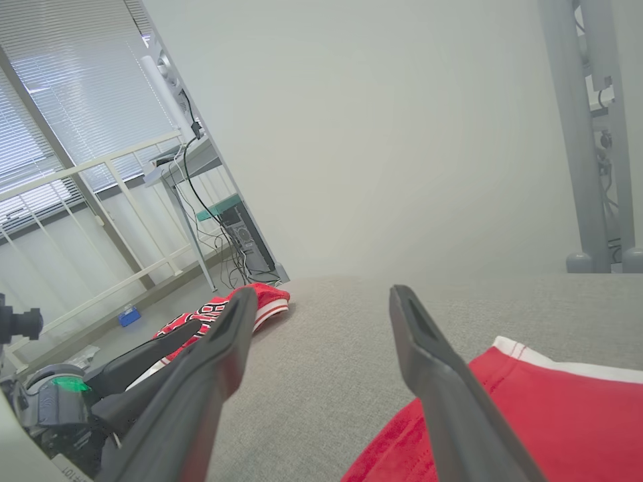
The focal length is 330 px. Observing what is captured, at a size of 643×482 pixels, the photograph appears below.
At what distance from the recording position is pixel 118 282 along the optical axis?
263.4cm

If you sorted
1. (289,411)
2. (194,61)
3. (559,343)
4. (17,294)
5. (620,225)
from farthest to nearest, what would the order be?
1. (17,294)
2. (194,61)
3. (620,225)
4. (289,411)
5. (559,343)

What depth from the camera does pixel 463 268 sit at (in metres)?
0.723

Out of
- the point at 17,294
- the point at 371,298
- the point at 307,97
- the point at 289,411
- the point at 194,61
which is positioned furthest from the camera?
the point at 17,294

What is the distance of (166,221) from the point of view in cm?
290.8

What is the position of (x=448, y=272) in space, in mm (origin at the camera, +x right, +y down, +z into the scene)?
(288, 73, 756)

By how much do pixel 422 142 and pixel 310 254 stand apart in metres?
0.554

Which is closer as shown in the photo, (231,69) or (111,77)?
(231,69)

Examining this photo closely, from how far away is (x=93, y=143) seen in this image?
2.653m

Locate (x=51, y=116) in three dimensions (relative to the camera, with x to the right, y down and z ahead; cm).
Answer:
(-203.1, -93.6, 249.8)

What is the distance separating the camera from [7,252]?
220.3cm

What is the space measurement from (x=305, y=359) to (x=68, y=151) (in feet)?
9.879

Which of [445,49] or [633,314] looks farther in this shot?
[445,49]

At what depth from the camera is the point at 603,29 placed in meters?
0.424

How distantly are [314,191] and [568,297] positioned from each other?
714 mm

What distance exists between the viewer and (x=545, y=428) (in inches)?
5.86

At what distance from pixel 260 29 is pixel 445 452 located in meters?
0.909

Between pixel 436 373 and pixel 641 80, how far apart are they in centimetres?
56.4

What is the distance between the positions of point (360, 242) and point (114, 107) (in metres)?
2.857

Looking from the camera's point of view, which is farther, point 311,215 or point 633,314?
point 311,215

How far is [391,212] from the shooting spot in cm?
78.7

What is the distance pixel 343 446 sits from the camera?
23.3 cm

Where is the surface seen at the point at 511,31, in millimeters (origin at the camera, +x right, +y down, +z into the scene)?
(267, -296, 485)
